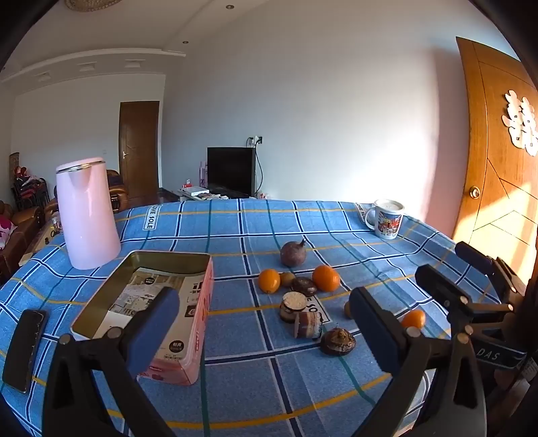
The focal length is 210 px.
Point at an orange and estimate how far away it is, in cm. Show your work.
Pixel: (325, 276)
Edge pixels: (317, 287), (335, 269)
Size in pixels = sqrt((335 - 317)^2 + (287 - 269)^2) = 25 px
Actual size ≈ 3.8 cm
Distance = focal length * actual size / size in pixels = 210 * 3.8 / 25 = 31.9 cm
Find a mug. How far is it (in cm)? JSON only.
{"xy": [389, 211], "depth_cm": 48.6}
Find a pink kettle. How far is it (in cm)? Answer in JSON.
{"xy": [92, 240], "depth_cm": 30.2}
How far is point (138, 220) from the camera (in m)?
0.467
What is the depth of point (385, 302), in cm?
27.9
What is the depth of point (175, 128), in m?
3.133
